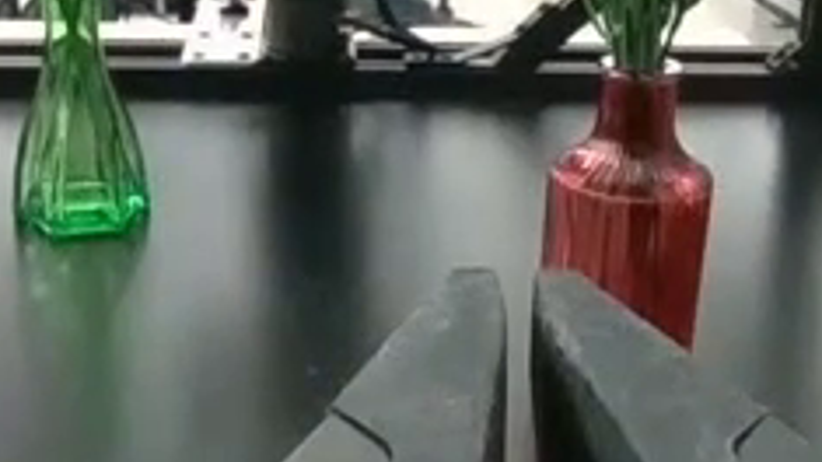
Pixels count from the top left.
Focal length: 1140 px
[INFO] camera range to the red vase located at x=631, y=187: 397 millimetres.
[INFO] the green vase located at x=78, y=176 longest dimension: 109 millimetres.
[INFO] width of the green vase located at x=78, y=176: 50 millimetres.
